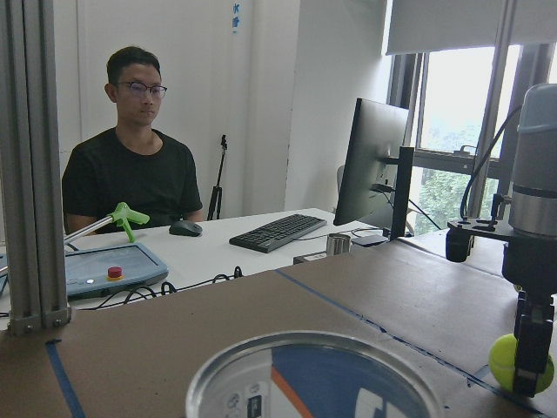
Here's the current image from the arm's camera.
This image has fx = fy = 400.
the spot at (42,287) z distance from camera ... 0.51 m
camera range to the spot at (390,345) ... 0.56 m
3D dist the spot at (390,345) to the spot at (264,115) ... 1.95 m
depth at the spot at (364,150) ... 1.02 m
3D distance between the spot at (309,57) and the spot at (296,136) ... 0.43 m
